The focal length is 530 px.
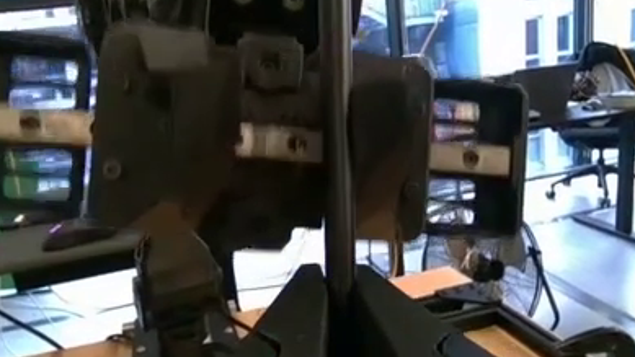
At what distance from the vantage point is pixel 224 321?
56.9cm

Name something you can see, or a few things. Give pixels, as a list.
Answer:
- thin dark brush handle [333, 145]

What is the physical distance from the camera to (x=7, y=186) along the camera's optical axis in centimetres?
15.5

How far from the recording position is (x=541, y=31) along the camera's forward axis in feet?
12.582

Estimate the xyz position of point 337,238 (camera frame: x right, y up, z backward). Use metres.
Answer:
(0.004, -0.012, -0.100)

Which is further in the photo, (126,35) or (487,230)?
(487,230)

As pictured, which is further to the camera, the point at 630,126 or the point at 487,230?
the point at 630,126

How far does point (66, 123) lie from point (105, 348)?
583 mm

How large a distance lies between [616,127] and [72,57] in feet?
11.592

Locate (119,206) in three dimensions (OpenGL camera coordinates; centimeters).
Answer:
(-5.4, -0.8, -14.1)

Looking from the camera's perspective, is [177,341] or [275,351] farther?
[177,341]

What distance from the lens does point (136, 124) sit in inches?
5.60

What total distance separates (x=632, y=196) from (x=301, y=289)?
3526 mm

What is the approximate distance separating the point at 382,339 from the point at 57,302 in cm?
274.6

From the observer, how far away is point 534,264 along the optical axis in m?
2.229

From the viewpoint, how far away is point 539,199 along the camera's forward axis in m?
3.851

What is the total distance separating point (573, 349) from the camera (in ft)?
1.747

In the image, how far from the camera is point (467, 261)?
2068mm
